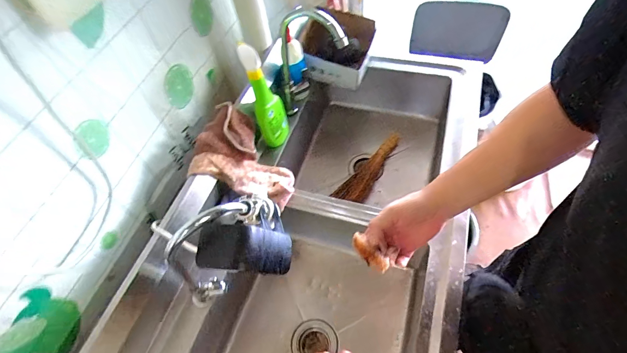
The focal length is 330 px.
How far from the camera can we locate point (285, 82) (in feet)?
2.916

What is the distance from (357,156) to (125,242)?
726 mm

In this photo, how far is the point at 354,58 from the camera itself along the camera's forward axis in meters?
1.047

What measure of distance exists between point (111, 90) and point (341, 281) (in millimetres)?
688

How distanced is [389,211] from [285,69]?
1.939 feet

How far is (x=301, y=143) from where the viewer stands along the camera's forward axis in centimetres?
125.8

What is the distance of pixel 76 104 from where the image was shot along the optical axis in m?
0.551

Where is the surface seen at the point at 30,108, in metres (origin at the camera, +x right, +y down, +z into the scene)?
(-0.403, -0.097, 0.465)

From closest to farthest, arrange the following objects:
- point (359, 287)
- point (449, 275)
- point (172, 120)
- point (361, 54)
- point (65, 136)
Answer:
1. point (65, 136)
2. point (449, 275)
3. point (172, 120)
4. point (359, 287)
5. point (361, 54)

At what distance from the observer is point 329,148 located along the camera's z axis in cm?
126.3

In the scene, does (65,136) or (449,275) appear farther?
(449,275)

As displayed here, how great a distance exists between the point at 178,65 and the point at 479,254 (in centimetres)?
142.2

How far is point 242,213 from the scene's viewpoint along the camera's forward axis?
528 mm

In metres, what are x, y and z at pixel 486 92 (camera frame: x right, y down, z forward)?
(0.694, -0.338, 1.310)

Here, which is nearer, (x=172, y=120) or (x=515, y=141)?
(x=515, y=141)

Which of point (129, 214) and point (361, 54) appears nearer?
point (129, 214)

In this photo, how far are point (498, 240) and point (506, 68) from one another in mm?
779

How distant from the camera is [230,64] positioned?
0.917 metres

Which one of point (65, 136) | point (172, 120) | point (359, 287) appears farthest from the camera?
point (359, 287)

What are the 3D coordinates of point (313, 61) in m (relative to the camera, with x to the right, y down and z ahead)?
(0.001, -0.334, 0.952)

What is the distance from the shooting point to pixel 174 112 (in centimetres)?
78.1

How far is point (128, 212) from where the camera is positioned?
0.707 metres

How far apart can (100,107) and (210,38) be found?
0.347 m
